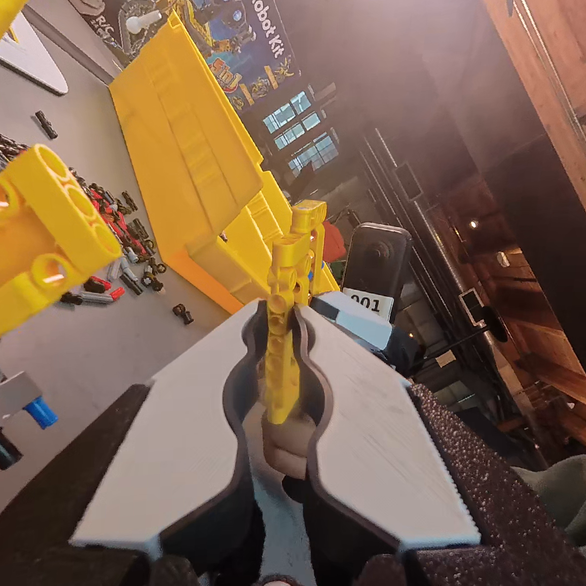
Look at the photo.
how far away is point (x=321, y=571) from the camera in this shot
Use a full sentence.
Relative to the camera, point (x=321, y=571) sits at a depth of 25.5 cm.
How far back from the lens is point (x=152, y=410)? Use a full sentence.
The camera sees point (x=152, y=410) at a depth of 8.5 cm.
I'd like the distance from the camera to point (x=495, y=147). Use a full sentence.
Point (x=495, y=147) has a depth from the camera of 411.1 cm.
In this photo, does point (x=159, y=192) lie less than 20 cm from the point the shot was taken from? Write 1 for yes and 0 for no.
0
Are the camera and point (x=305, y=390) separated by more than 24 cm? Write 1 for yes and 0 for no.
0
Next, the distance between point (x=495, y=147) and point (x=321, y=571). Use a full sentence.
Point (x=495, y=147) and point (x=321, y=571) sit about 454.5 cm from each other.
